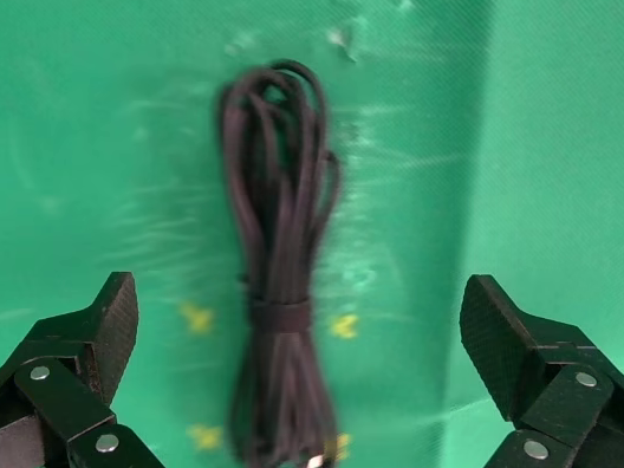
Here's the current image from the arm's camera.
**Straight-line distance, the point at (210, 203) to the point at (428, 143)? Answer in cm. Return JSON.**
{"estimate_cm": 8.7}

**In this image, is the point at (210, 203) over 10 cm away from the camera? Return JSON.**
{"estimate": true}

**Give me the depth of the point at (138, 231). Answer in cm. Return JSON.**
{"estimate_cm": 20.6}

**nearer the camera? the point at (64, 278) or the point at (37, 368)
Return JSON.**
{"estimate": "point at (37, 368)"}

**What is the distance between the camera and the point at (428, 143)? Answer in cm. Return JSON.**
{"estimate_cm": 20.1}

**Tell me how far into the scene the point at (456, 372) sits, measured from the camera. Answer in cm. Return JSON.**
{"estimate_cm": 22.3}

